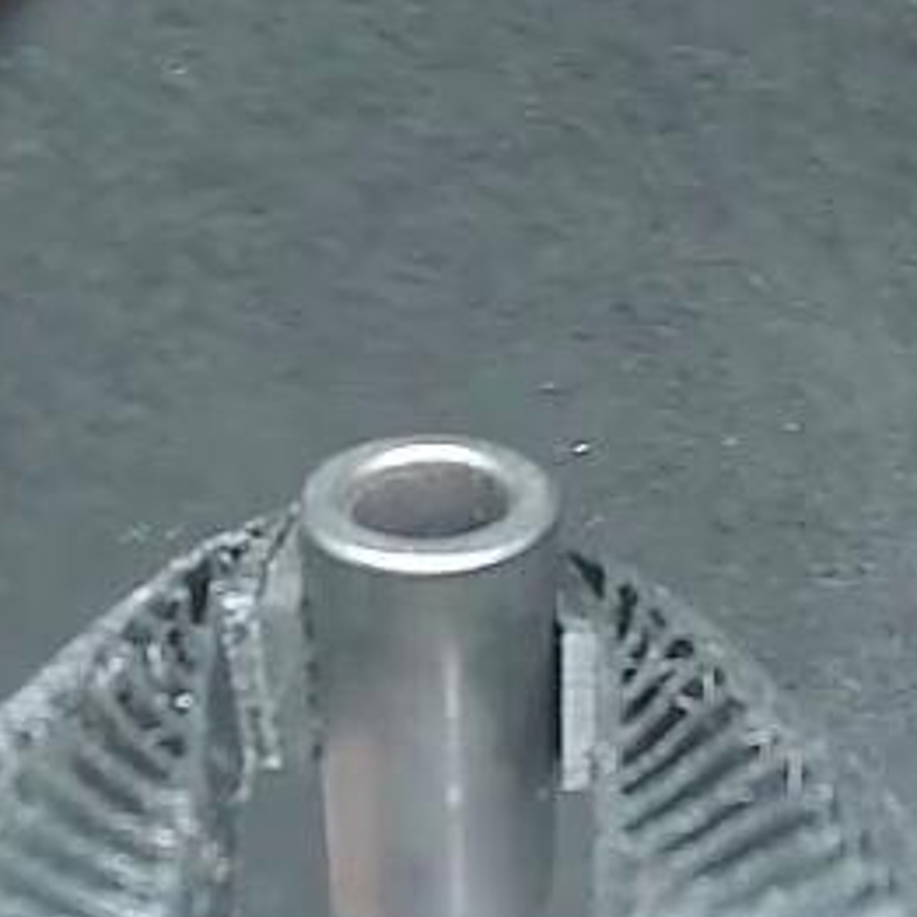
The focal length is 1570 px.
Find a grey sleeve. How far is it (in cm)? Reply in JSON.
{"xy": [435, 687], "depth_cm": 12.1}
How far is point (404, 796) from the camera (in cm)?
12.6
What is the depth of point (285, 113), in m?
0.23
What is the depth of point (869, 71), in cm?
22.5
